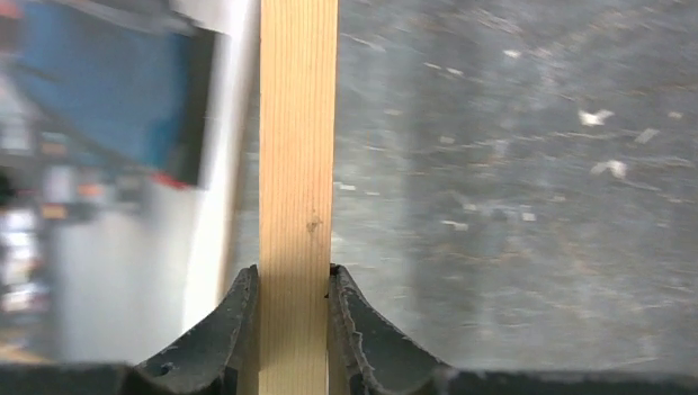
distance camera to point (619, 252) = 23 centimeters.
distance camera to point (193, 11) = 27 centimeters.
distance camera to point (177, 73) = 27 centimeters.
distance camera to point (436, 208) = 25 centimeters.
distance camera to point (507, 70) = 24 centimeters.
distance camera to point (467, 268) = 25 centimeters.
